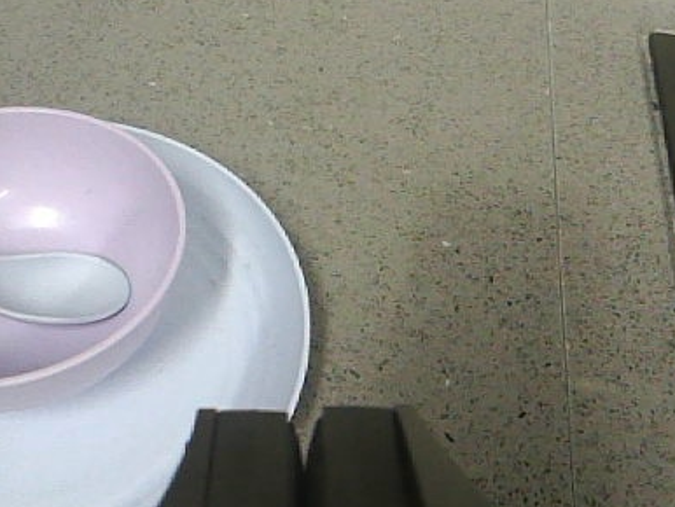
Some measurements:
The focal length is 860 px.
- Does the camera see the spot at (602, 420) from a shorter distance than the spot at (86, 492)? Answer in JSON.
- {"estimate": false}
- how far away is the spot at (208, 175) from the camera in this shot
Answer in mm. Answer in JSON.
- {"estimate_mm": 387}
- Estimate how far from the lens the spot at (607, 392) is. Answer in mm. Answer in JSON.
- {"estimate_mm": 375}
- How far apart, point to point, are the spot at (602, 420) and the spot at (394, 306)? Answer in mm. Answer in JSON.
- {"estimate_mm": 98}
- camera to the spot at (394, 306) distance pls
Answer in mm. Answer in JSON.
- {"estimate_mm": 390}
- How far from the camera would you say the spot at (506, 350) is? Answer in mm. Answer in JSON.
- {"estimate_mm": 382}
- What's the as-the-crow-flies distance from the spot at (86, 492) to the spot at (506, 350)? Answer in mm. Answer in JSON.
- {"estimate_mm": 184}
